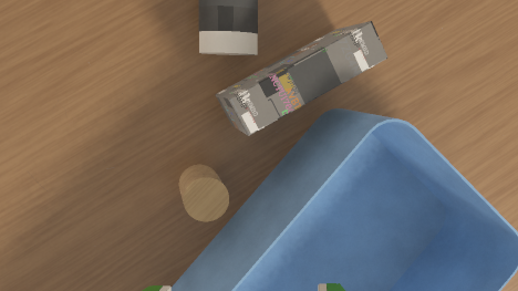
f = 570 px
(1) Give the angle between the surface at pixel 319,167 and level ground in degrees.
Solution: 90
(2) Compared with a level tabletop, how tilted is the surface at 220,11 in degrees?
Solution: 22
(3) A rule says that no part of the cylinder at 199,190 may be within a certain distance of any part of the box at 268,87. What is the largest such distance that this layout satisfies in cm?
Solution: 3.8
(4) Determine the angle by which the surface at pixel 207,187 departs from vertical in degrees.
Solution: 90
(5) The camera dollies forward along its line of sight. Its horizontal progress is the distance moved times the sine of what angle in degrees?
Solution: 12
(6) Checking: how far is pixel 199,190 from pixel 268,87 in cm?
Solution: 8.8
